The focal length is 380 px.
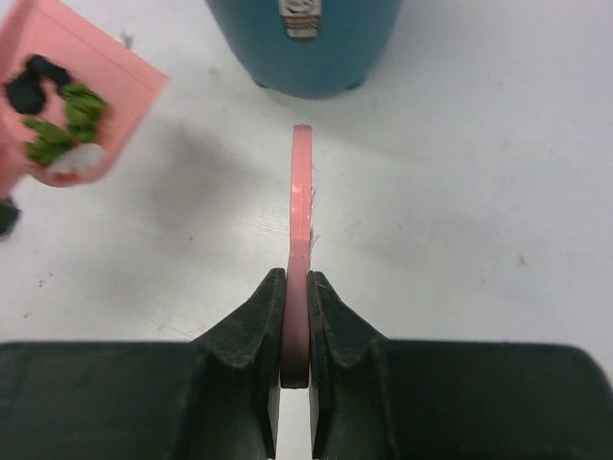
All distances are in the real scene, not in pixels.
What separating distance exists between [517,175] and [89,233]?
0.532 m

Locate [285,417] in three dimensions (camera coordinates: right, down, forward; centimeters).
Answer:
(-2.4, 21.3, 43.0)

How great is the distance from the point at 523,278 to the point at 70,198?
566 mm

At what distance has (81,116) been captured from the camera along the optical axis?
294mm

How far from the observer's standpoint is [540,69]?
469 millimetres

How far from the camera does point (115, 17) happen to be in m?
0.519

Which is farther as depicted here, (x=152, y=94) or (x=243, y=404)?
(x=152, y=94)

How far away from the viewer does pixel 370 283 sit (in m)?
0.445

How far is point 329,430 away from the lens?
66 mm

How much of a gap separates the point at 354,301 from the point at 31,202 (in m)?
0.435

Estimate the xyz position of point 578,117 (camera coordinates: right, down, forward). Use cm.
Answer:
(33.1, -13.6, 45.7)

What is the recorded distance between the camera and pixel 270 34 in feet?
1.074

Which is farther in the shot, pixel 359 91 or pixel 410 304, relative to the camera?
pixel 359 91

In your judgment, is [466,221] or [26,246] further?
[26,246]

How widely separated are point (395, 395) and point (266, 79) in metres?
0.448

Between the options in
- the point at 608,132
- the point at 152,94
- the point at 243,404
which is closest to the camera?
the point at 243,404

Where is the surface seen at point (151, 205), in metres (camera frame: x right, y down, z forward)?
(-0.196, -0.031, 0.476)

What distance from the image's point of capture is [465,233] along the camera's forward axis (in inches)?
17.56

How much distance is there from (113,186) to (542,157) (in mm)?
534

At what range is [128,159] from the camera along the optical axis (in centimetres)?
48.7

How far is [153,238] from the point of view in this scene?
0.470 metres

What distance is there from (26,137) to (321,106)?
1.035 feet

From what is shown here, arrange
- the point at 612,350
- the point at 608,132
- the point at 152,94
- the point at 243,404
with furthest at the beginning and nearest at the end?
the point at 608,132
the point at 612,350
the point at 152,94
the point at 243,404
